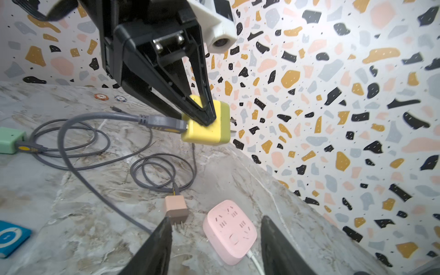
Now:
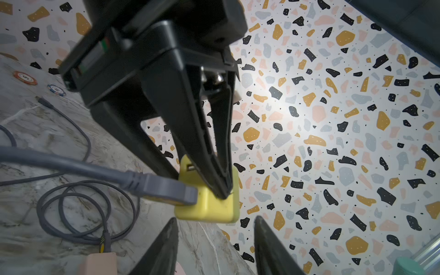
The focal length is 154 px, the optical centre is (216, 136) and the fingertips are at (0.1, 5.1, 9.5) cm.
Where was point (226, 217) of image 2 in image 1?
[213, 139]
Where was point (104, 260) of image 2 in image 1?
[175, 199]
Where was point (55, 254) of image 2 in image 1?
[147, 198]
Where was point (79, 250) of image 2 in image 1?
[160, 196]
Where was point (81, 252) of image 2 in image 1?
[162, 197]
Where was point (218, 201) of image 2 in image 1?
[203, 127]
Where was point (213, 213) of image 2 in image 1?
[199, 134]
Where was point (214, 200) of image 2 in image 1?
[199, 127]
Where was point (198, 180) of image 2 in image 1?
[186, 116]
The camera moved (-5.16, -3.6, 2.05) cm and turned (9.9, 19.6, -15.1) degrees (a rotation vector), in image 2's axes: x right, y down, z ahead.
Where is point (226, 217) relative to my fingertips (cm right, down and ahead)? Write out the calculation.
In image 1: (213, 139)
Lens distortion: small
With the camera's turn undone = (213, 139) rotated by (-9.9, -19.6, 15.1) degrees = (153, 159)
Shift in x = 153 − 226 = -73 px
Pixels from centre = 153 − 216 = -63 px
Depth = (focal length × move right − pixels from centre × move ahead) ÷ shift = (154 × (-5.16) − (-63) × 2.05) ÷ (-73) = (-794.64 − (-129.15)) ÷ (-73) = -665.49 ÷ (-73) = 9.1 cm
Right of the camera ≈ 0.6 cm
Down from the camera ≈ 4.5 cm
From the fingertips = (right, down, depth) − fingertips = (0.6, 4.5, 9.1) − (0.1, 5.1, 9.5) = (0.5, -0.6, -0.4) cm
Between the fingers? yes
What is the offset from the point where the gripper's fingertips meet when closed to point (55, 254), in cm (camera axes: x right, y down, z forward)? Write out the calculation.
In image 1: (147, 198)
Lens distortion: small
With the camera's turn undone = (147, 198) rotated by (-9.9, -19.6, 15.1) degrees = (30, 219)
Shift in y = 219 − 254 = -35 px
Pixels from centre = 219 − 136 = 83 px
Depth = (focal length × move down − pixels from centre × move ahead) ÷ shift = (154 × (-3.6) − 83 × 2.05) ÷ (-35) = (-554.4 − 170.15) ÷ (-35) = -724.55 ÷ (-35) = 20.7 cm
Right of the camera ≈ -21.7 cm
Down from the camera ≈ 14.8 cm
From the fingertips = (right, down, depth) − fingertips = (-21.7, 14.8, 20.7) − (0.1, 5.1, 9.5) = (-21.8, 9.7, 11.2) cm
Between the fingers? no
